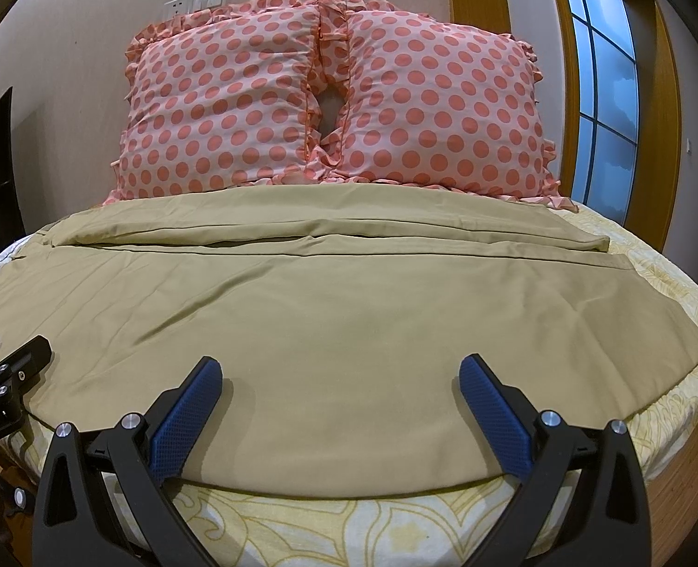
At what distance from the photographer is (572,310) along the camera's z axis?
0.484 ft

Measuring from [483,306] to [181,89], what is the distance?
0.589 m

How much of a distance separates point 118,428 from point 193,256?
0.586 ft

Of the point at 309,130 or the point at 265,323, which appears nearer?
the point at 265,323

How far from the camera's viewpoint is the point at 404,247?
22.0 cm

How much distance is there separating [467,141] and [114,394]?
0.495 metres

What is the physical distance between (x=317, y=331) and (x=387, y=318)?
0.038 meters

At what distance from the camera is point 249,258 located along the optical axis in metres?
0.207

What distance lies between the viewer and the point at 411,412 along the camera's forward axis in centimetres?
10.0

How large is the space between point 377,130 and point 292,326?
38.3 cm

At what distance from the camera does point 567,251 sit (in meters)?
0.232

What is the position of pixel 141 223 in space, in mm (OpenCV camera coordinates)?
(-217, -63, 238)

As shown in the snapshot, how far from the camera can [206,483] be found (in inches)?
2.79

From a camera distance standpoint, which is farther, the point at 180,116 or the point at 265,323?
the point at 180,116

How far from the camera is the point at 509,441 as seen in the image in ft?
0.219

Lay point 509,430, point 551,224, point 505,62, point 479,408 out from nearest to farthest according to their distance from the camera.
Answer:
point 509,430, point 479,408, point 551,224, point 505,62

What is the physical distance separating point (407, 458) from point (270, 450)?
0.047 meters

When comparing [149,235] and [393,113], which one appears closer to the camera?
[149,235]

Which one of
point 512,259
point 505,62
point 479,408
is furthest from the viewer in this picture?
point 505,62

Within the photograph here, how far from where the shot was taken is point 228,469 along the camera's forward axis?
0.251 feet

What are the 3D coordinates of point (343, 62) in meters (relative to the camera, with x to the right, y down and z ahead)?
(-0.008, -0.421, 0.428)

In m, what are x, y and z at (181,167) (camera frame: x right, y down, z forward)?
(-0.294, -0.205, 0.414)

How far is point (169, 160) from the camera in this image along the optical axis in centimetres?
40.8
